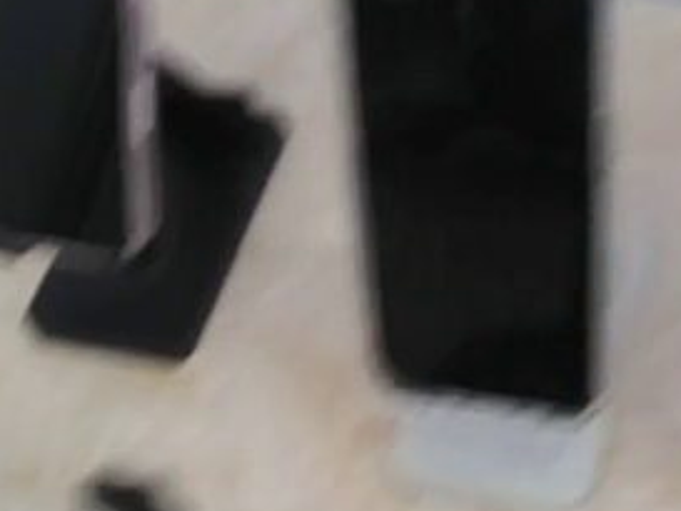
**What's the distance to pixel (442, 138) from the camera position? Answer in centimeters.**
About 33.6 cm

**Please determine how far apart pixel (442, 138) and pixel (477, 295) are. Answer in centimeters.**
About 4.9 cm

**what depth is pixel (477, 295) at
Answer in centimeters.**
About 35.8 cm

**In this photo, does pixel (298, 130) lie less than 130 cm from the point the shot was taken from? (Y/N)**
Y

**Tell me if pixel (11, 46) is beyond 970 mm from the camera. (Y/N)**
N

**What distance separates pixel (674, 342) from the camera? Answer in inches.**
About 16.4 in

